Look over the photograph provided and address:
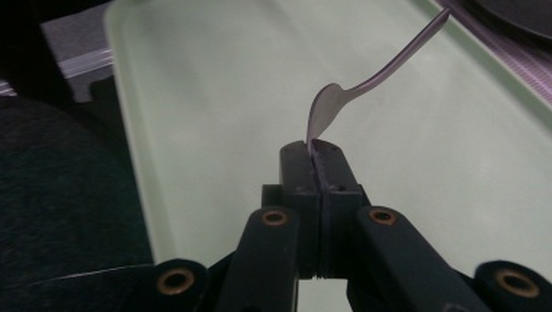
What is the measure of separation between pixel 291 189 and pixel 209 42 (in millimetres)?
228

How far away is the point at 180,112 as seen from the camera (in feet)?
0.79

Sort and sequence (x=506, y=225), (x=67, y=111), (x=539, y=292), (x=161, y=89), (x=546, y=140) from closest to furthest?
(x=539, y=292), (x=506, y=225), (x=546, y=140), (x=161, y=89), (x=67, y=111)

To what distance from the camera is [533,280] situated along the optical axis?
0.183 ft

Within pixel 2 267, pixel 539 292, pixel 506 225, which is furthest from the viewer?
pixel 506 225

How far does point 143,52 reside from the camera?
0.28 meters

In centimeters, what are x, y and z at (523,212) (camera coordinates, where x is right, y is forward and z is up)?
(14.7, 18.5, -3.4)

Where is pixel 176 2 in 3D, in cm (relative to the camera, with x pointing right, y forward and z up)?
(-9.7, 30.4, 15.0)

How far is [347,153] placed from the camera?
0.704 feet

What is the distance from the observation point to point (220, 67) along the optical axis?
26.0 cm

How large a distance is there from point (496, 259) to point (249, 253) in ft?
0.58

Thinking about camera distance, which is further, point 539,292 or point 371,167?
point 371,167

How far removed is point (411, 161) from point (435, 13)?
0.469 feet

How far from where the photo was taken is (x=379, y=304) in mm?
61

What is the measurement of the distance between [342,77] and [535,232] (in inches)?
6.24

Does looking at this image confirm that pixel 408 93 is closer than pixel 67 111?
Yes

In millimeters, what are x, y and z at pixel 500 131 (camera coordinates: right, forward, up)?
(153, 211, 17)

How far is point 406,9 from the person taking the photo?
276 millimetres

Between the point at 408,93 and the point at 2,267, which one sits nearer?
the point at 2,267

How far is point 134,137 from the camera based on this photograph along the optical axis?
0.733ft

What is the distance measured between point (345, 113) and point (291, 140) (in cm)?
4.4

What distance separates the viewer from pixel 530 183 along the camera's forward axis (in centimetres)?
19.3

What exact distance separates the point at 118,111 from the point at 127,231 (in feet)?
0.55
